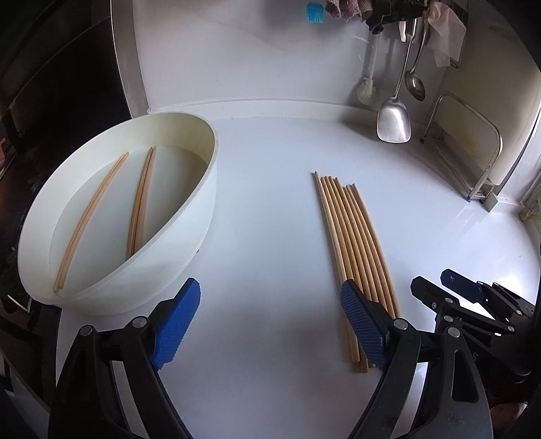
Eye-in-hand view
distance camera to pixel column 394, row 344:
6 cm
d(pixel column 394, row 344, pixel column 387, row 285):
14 cm
pixel column 353, row 210 depth:
24 cm
camera depth of pixel column 387, row 285:
18 cm
camera range to pixel column 280, row 76:
34 cm
estimated depth of pixel column 428, row 140:
37 cm
